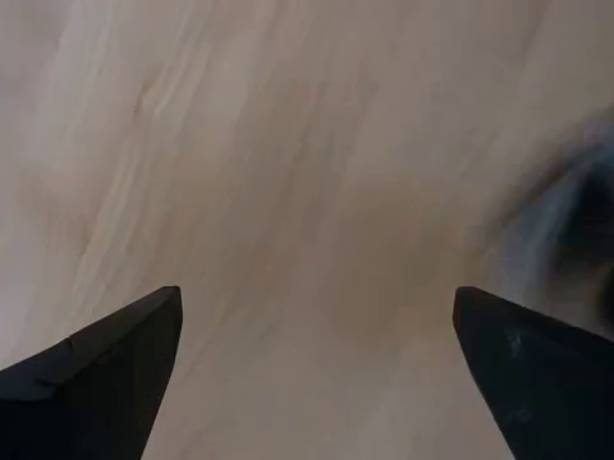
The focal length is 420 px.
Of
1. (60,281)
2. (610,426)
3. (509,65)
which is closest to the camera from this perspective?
(610,426)

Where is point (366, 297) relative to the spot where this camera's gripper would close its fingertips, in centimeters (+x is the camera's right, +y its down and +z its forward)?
(1.8, 0.4, 4.0)

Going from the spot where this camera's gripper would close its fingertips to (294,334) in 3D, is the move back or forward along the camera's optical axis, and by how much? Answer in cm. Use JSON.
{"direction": "forward", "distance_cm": 4.3}

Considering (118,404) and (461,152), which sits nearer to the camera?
(118,404)

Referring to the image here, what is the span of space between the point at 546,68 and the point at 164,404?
0.602 ft

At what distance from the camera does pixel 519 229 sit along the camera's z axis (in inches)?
5.65

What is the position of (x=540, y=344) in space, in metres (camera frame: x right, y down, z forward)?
(0.042, 0.021, 0.078)

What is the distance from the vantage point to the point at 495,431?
144 mm

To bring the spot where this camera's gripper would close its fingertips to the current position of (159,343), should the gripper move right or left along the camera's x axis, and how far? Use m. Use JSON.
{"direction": "left", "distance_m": 0.035}

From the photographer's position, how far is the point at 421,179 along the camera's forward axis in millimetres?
147

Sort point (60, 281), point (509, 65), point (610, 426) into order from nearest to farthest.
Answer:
point (610, 426)
point (509, 65)
point (60, 281)

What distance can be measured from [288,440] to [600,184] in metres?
0.14

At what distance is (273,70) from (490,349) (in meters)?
0.12

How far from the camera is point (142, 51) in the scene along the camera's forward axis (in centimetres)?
15.9

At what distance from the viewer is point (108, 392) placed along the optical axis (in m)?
0.07

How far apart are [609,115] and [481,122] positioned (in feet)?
0.13

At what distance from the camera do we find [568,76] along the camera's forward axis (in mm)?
142

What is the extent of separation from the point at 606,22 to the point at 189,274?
0.17 m

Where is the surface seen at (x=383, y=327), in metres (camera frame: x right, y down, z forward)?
(0.027, 0.035, 0.149)

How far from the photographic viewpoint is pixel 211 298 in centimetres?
15.6

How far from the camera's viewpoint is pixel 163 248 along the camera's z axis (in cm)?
15.9

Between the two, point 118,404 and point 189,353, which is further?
point 189,353

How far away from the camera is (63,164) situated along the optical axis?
0.537 ft

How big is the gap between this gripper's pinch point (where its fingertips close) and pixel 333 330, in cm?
4.5

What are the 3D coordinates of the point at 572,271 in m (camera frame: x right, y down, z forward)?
(0.087, 0.014, 0.142)

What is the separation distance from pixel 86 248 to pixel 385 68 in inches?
5.30
